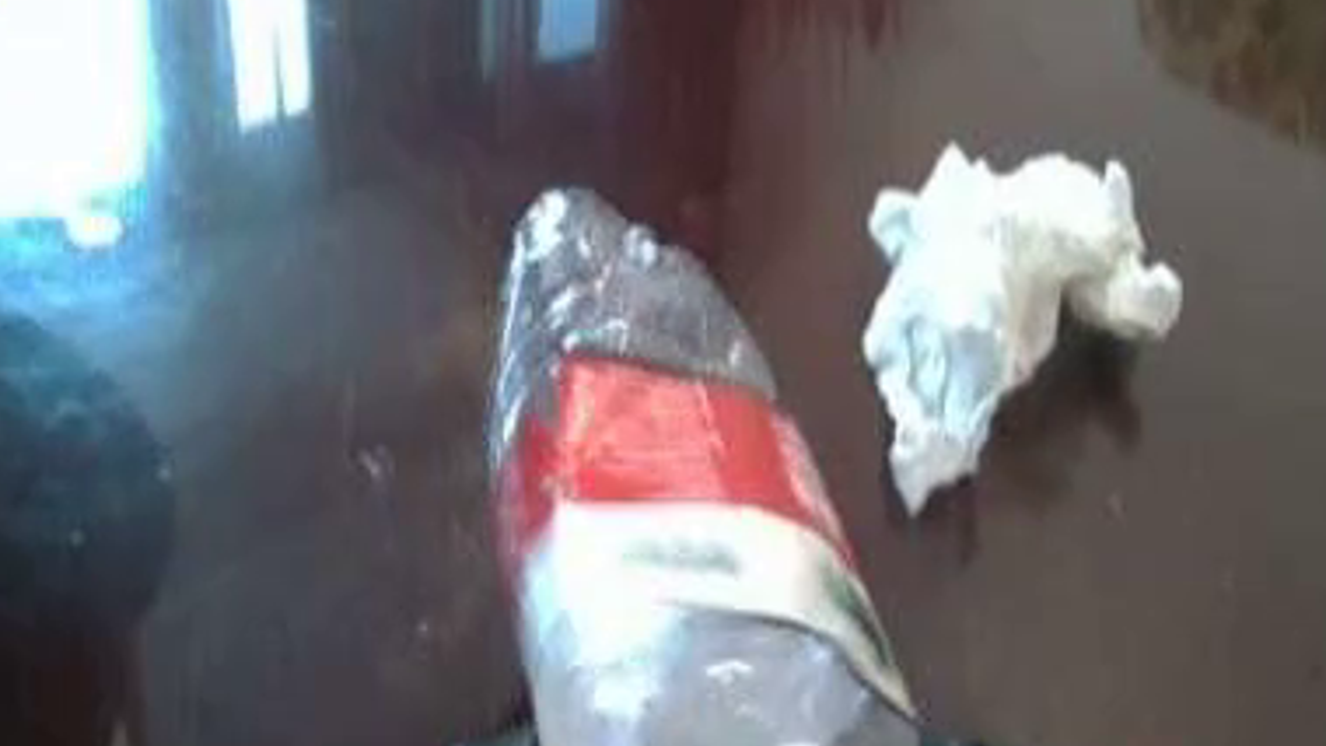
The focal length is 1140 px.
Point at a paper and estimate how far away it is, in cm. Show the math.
Location: (995, 253)
Edge pixels: (872, 371), (1128, 188)
Apparent span = √((1128 - 872)² + (371 - 188)²) = 315 px
Actual span ≈ 8.6 cm
Depth = focal length × actual span / apparent span = 1140 × 8.6 / 315 = 31.1 cm
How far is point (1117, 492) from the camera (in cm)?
30.8
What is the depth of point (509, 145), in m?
0.402
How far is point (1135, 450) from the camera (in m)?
0.324
